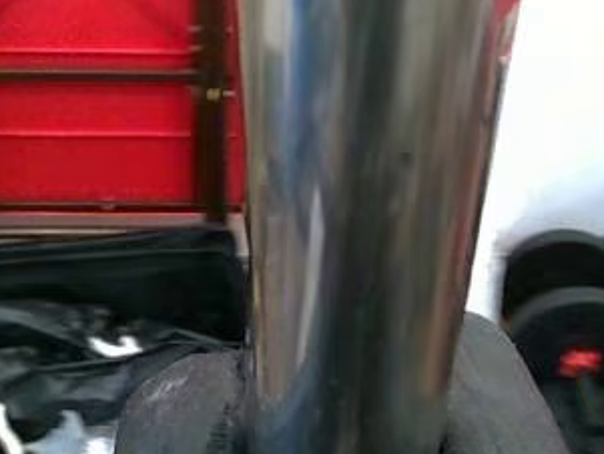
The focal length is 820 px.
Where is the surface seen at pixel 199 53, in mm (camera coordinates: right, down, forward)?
(-140, -235, 1110)

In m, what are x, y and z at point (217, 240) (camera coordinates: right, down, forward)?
(-0.103, 0.016, 0.992)

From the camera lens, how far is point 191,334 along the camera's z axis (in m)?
0.994

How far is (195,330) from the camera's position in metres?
1.029

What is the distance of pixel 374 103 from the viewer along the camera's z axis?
93 mm

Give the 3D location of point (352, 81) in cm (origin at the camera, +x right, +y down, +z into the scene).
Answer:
(0.5, -1.6, 9.2)

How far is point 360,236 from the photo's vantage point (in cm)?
9.8

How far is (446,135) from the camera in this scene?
9.8 centimetres

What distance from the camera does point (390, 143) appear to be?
0.313ft

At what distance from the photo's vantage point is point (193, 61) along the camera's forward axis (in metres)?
1.132

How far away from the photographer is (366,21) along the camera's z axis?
3.48 inches

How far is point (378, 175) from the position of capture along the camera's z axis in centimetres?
9.7
